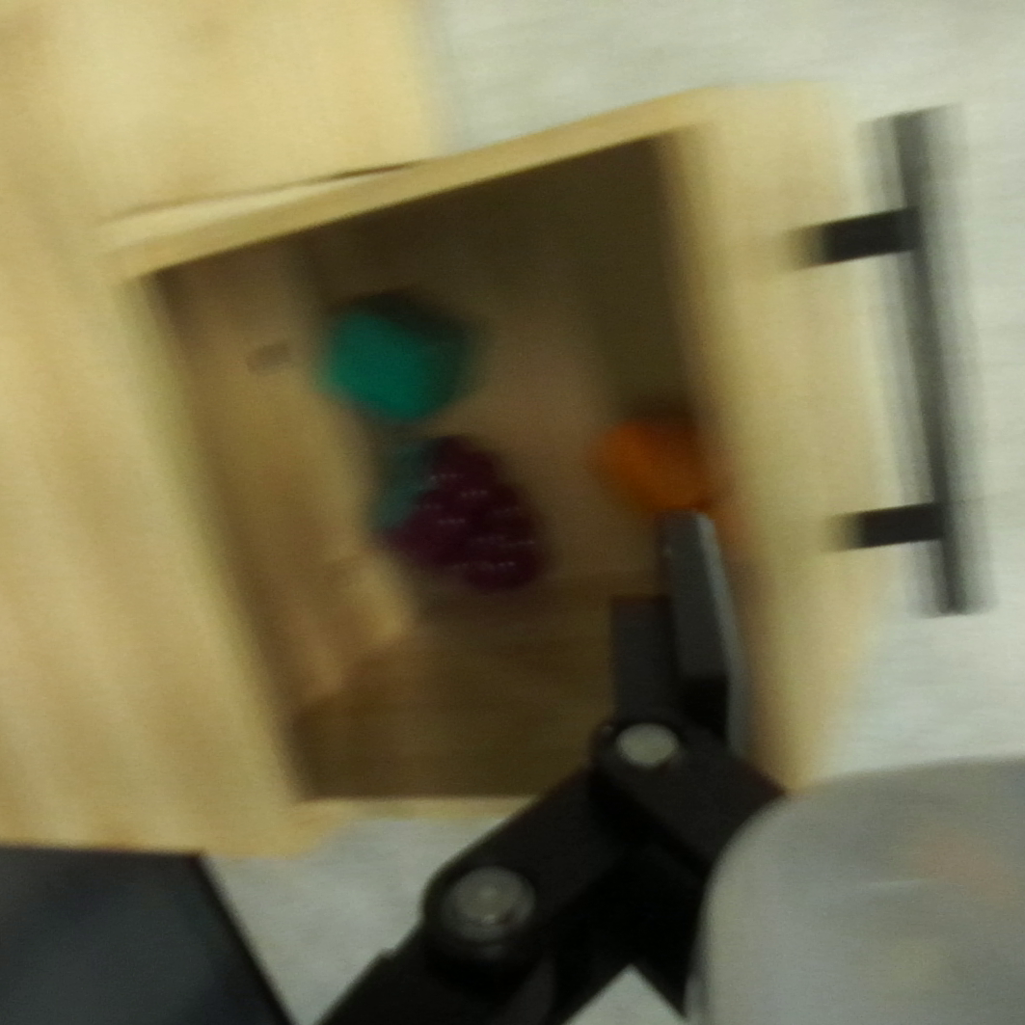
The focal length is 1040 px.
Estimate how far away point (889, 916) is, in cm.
7.1
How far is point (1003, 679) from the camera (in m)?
0.370
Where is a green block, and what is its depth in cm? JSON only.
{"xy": [394, 357], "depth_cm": 34.6}
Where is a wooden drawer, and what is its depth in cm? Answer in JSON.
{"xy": [786, 388], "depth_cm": 21.9}
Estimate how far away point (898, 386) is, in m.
0.342
